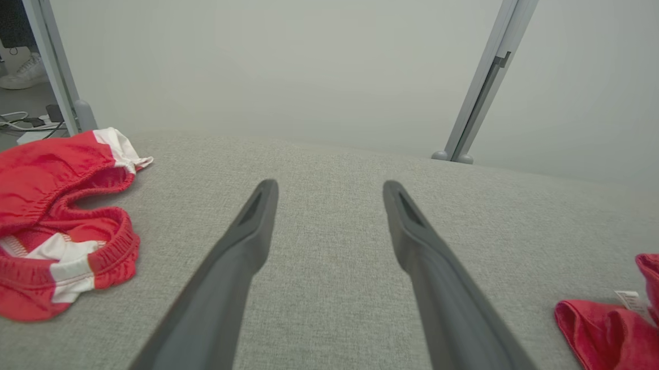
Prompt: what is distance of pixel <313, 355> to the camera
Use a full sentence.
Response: The depth of pixel <313, 355> is 18.0 cm.

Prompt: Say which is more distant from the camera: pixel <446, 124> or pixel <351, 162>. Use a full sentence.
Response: Measured from the camera, the farther of pixel <446, 124> and pixel <351, 162> is pixel <446, 124>.

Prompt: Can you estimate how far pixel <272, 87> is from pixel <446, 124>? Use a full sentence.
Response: Measured in 3D, the distance from pixel <446, 124> to pixel <272, 87> is 43.4 cm.

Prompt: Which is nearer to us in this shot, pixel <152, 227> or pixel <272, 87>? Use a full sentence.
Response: Out of pixel <152, 227> and pixel <272, 87>, closest to the camera is pixel <152, 227>.

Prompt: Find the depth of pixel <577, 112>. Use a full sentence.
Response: The depth of pixel <577, 112> is 61.9 cm.

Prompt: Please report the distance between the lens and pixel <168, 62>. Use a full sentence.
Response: Measured from the camera, pixel <168, 62> is 63.3 cm away.

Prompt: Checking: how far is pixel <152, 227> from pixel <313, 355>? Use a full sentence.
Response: The segment joining pixel <152, 227> and pixel <313, 355> has a length of 17.9 cm.

